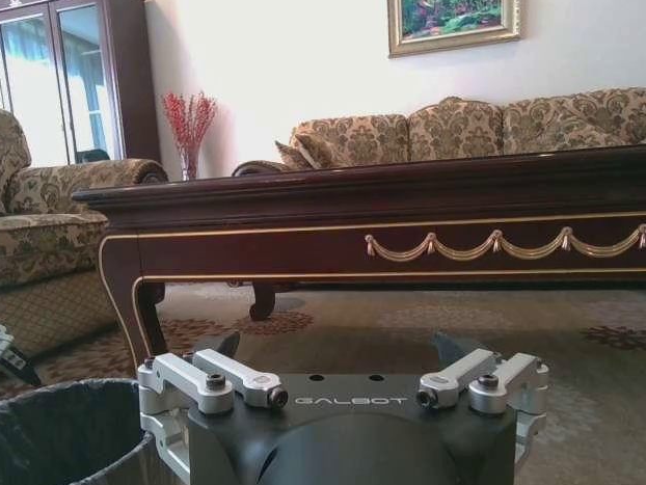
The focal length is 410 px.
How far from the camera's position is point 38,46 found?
2847mm

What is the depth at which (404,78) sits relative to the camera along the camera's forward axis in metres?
2.653

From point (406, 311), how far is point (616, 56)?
205.9 cm

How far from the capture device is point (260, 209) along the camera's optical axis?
2.566 ft

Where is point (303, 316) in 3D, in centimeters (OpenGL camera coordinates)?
(-7.7, -29.3, -161.3)

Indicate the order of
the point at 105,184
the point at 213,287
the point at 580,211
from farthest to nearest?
the point at 213,287, the point at 105,184, the point at 580,211

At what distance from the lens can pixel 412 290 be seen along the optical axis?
190.2 centimetres

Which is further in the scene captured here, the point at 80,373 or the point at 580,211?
the point at 80,373

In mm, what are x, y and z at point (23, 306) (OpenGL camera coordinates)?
(-858, -185, -1140)

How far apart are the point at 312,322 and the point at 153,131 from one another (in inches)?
89.78

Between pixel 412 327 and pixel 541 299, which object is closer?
pixel 412 327

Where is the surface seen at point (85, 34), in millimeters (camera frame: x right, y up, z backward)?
(-1630, 1429, -2754)

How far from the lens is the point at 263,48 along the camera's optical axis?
9.359ft

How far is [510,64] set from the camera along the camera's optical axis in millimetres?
2496

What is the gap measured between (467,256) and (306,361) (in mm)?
619

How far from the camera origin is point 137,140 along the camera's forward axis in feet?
9.445

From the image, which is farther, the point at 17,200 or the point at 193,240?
the point at 17,200

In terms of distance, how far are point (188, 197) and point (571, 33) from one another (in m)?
2.614

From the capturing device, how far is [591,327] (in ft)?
4.167

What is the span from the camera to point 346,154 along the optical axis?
2.463 m

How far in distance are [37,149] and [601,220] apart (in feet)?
11.481

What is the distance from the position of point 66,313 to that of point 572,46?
2904 millimetres

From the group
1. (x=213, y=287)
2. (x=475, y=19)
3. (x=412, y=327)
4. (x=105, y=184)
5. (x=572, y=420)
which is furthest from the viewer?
(x=475, y=19)
